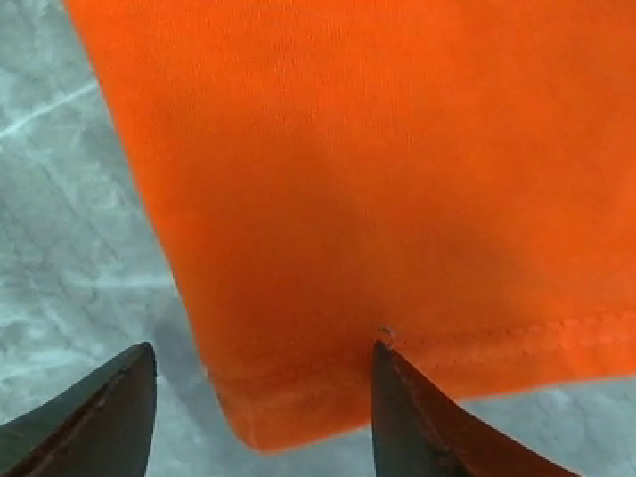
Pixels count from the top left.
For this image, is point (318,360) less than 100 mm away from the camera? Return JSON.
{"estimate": false}

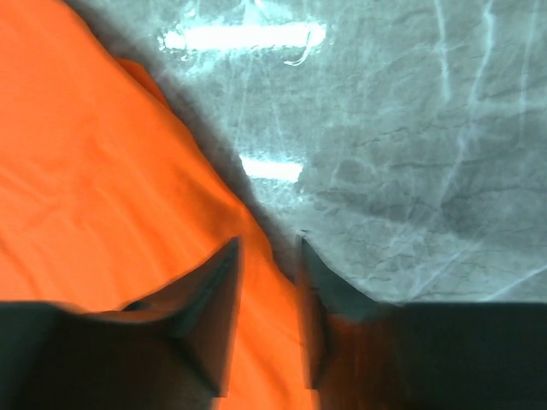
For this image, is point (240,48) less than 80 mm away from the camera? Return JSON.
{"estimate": false}

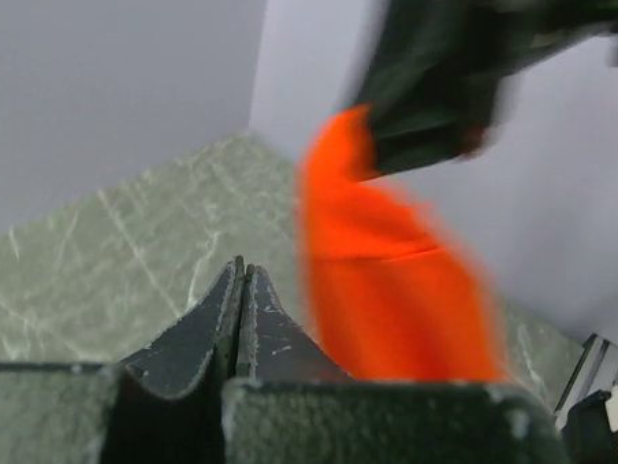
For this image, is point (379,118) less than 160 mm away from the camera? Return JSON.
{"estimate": false}

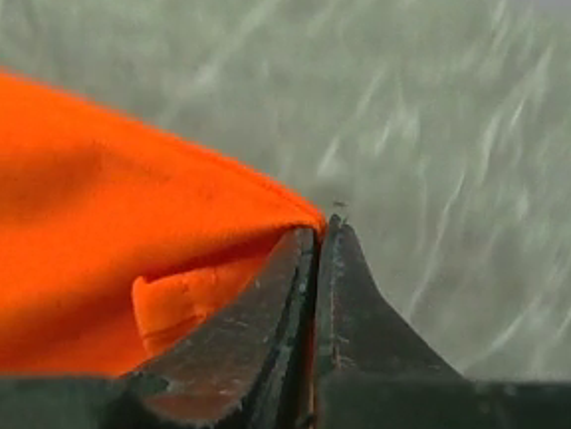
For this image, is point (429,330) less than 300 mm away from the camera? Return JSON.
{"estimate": false}

